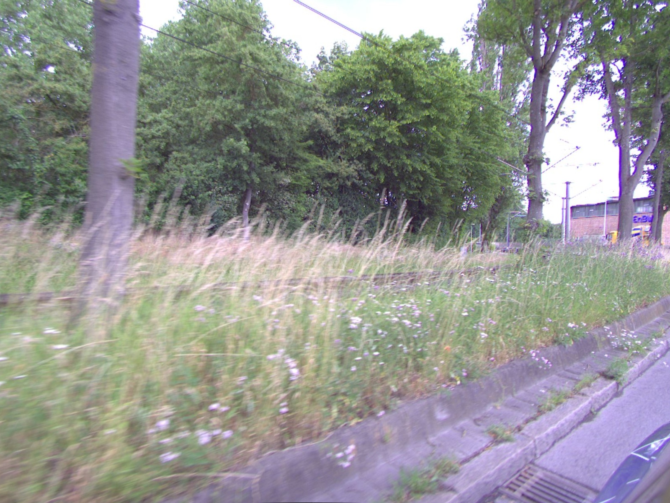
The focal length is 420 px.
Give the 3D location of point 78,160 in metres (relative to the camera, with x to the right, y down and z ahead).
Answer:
(-9.19, -3.15, 14.35)

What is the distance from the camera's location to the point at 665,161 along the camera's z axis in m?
25.6

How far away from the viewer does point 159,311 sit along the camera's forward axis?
878 cm

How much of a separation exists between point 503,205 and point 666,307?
46107mm

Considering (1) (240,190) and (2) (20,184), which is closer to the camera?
(2) (20,184)

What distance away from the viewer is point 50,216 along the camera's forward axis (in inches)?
558

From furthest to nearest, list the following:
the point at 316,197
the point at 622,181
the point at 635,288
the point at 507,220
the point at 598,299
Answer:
1. the point at 507,220
2. the point at 316,197
3. the point at 622,181
4. the point at 635,288
5. the point at 598,299

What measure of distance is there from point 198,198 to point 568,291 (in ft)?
49.0

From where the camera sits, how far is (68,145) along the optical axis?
563 inches

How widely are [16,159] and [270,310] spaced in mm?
11197

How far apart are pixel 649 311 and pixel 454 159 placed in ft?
67.4

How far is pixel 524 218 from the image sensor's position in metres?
9.16

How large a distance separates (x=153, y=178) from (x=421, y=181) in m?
18.7

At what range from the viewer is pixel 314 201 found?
2311cm

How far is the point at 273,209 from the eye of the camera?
2086cm

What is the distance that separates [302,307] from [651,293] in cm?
713

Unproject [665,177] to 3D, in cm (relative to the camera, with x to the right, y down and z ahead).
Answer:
(1855, -403, 2454)

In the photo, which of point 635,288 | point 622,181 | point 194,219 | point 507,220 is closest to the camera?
point 635,288

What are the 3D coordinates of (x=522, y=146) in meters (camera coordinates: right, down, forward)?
(21.18, -11.43, 48.38)

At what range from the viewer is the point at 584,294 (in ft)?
18.9

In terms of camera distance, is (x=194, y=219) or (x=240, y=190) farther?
(x=240, y=190)

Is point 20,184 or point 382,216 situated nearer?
point 20,184

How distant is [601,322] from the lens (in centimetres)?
605
